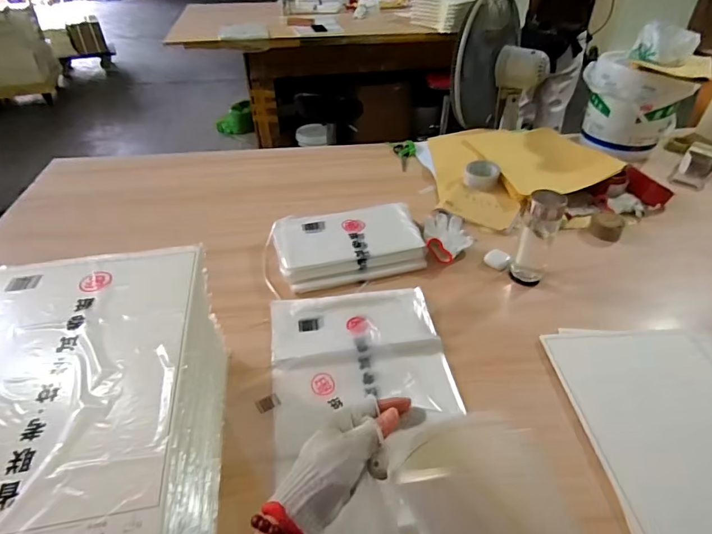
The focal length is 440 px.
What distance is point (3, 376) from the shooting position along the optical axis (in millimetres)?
442

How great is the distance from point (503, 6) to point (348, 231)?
1010 mm

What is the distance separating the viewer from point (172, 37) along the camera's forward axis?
7.784ft

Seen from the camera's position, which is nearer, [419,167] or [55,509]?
[55,509]

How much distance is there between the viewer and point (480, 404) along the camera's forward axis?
27.27 inches

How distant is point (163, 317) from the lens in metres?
0.504

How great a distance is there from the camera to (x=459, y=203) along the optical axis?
1.105 m

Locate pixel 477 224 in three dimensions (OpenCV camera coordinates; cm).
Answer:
(28.9, -10.2, 104.9)

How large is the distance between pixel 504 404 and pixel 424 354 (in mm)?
148

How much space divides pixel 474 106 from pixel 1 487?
1615 millimetres

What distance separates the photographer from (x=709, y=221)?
1023mm

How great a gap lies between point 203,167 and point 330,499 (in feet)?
3.517

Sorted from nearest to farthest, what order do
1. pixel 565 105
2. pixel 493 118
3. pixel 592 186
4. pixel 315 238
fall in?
pixel 315 238
pixel 592 186
pixel 493 118
pixel 565 105

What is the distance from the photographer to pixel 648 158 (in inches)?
52.83

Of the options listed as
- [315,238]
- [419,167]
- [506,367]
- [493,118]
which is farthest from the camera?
[493,118]

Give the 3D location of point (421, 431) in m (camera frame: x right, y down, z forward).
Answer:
(0.062, 0.155, 0.416)

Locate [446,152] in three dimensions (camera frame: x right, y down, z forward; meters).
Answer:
(0.270, -0.344, 1.321)

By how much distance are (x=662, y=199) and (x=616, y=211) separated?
14.6cm

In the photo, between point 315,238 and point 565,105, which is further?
point 565,105

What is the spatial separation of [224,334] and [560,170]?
3.015ft

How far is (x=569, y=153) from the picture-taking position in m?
1.188

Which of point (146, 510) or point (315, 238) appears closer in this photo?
point (146, 510)

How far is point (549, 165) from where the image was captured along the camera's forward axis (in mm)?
1175
